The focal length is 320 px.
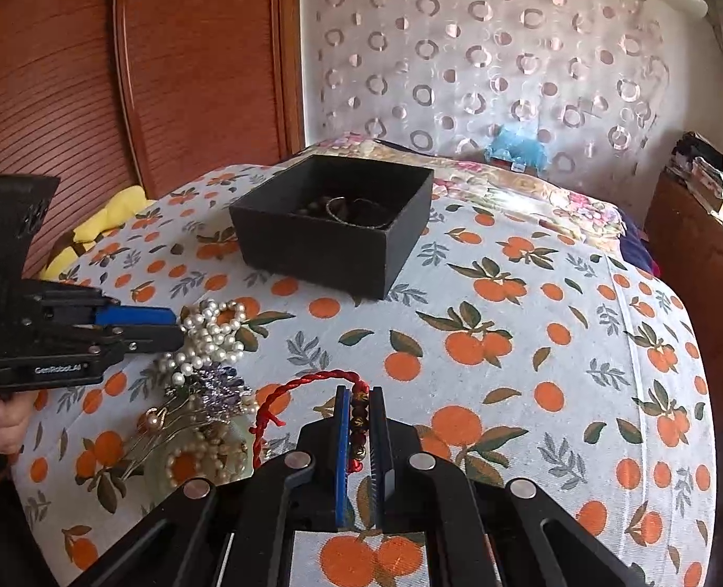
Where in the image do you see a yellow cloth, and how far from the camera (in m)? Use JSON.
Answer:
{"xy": [97, 219], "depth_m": 0.504}

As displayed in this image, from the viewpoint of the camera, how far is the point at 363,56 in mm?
1728

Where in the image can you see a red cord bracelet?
(318, 377)

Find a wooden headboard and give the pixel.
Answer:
[97, 93]

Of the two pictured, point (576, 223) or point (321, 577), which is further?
point (576, 223)

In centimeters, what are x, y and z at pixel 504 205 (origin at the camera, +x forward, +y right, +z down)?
(103.0, 49.8, -31.6)

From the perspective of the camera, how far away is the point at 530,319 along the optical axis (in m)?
0.21

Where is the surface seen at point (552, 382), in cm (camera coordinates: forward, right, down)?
(17.1, 11.9, 5.3)

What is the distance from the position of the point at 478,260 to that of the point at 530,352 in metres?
0.10

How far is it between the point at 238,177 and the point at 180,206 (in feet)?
0.33

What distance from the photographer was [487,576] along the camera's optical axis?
37mm

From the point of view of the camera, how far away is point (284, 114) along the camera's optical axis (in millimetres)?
1256

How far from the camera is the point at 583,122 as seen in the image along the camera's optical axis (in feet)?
4.56

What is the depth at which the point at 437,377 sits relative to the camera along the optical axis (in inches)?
7.04

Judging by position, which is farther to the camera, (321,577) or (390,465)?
(321,577)

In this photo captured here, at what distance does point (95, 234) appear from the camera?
1.652ft

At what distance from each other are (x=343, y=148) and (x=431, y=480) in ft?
4.76

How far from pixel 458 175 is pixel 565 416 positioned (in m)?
1.22

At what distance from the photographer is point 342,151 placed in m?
1.32

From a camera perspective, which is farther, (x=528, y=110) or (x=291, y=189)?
(x=528, y=110)
